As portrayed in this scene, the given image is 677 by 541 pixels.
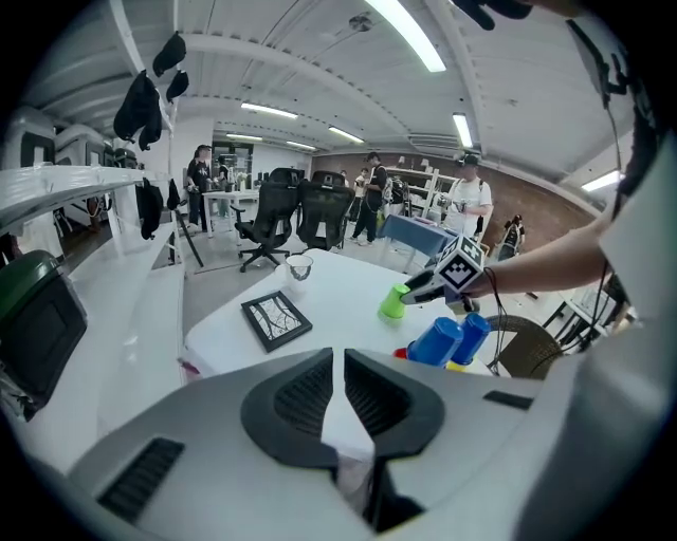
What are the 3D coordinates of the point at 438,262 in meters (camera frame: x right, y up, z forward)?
(0.210, 0.016, 0.297)

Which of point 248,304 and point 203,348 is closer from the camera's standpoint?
point 203,348

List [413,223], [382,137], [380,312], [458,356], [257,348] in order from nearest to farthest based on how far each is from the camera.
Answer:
[458,356], [257,348], [380,312], [413,223], [382,137]

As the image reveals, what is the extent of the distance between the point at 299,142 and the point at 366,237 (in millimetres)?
4498

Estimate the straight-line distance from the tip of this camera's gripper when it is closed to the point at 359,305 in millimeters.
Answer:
350

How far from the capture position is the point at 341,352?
0.31 metres

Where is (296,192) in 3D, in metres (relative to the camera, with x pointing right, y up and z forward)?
(-0.372, 0.731, 1.389)

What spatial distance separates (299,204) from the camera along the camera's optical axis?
155.6 cm

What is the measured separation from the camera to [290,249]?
2.35 meters

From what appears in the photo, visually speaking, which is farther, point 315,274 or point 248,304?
point 315,274

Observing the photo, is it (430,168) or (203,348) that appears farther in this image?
(430,168)

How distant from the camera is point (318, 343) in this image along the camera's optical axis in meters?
0.32

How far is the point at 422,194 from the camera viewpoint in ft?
12.42

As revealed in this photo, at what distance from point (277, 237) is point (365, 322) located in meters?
1.47

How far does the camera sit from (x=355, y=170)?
16.238 ft

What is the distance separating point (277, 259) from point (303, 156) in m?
5.46

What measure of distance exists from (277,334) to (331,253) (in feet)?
1.63

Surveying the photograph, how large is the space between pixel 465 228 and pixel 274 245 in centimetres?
205.2

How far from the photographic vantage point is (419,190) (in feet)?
12.37

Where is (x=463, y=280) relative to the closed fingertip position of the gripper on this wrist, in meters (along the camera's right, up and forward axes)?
(0.226, 0.035, 0.139)

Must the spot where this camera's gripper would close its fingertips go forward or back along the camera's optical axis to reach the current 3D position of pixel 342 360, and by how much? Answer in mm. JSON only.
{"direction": "forward", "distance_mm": 183}

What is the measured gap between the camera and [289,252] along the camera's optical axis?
2.09 metres

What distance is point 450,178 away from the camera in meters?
3.03

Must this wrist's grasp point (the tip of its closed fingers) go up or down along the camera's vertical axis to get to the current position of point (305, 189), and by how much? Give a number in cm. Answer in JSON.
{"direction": "up", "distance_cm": 79.6}

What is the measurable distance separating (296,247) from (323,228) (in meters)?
0.99

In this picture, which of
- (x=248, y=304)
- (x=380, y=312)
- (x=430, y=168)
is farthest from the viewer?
(x=430, y=168)

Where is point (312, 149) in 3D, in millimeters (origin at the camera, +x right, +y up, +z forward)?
(-910, 4637, 5217)
